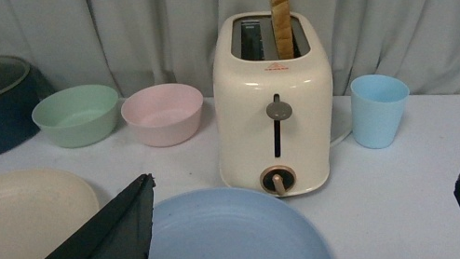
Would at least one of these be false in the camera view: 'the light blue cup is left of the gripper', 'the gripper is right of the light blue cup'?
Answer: Yes
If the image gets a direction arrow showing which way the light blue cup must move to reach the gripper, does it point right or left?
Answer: Left
